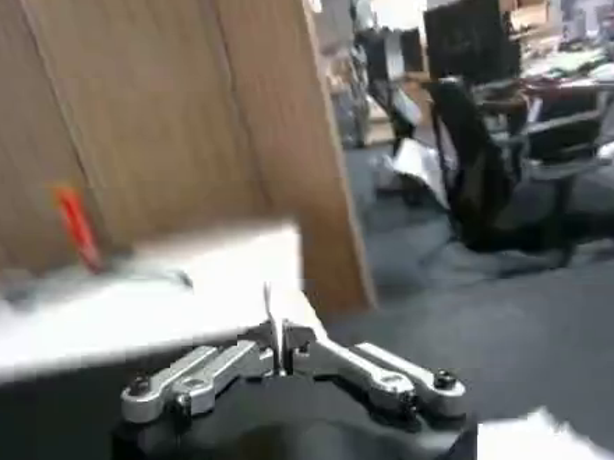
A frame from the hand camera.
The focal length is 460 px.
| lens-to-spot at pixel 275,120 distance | 3.9 ft. |
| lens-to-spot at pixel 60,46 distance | 3.9 ft. |
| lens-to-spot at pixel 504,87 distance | 7.6 ft. |
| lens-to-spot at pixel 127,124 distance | 4.2 ft. |
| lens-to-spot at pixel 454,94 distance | 5.2 ft. |
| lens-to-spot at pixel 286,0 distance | 3.0 ft. |
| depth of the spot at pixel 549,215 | 5.1 ft. |
